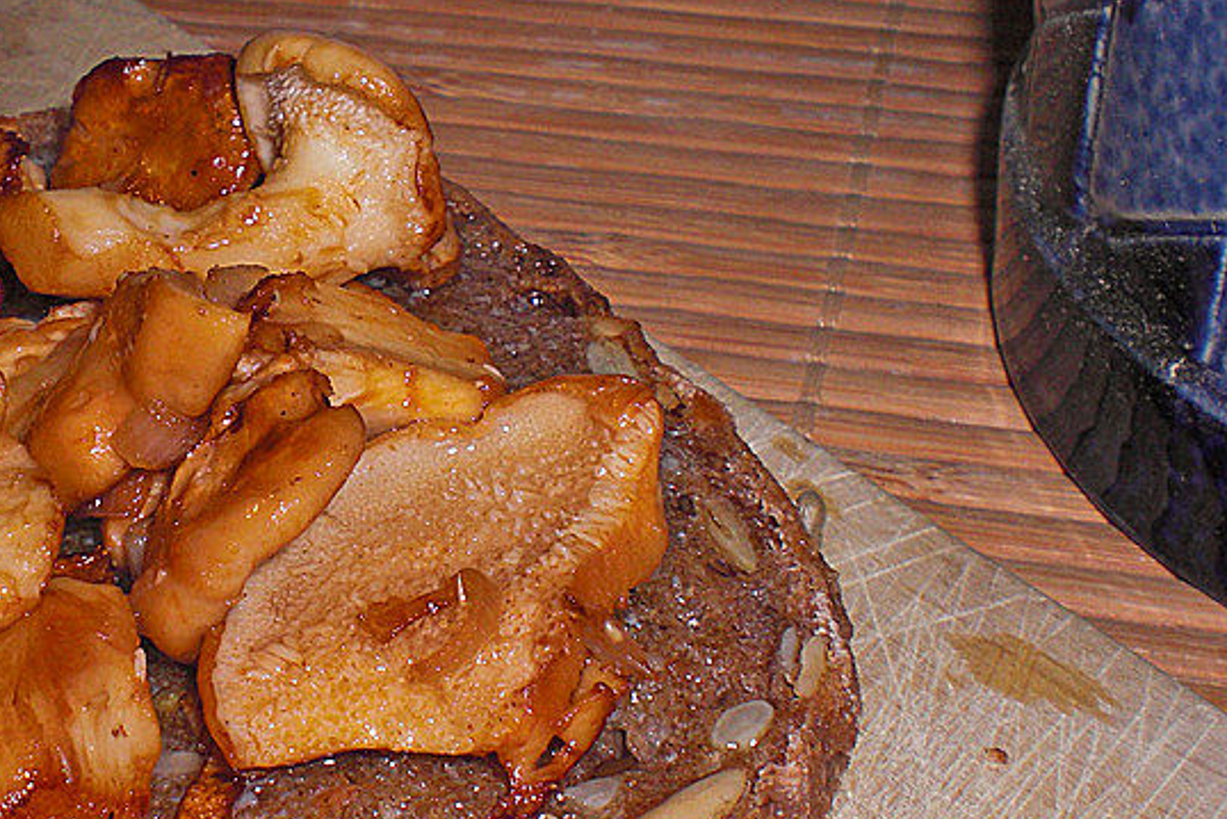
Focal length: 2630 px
How long is the mushroom cap seen at x=448, y=582, as best you can tell? Write numbers in words.
=> four centimetres
Estimate the actual length of the golden brown mushroom seen at x=288, y=213. Write numbers in words.
=> four centimetres
Could you estimate how far the pile of cooked mushrooms is from the camera? Write numbers in words.
=> twenty-one centimetres
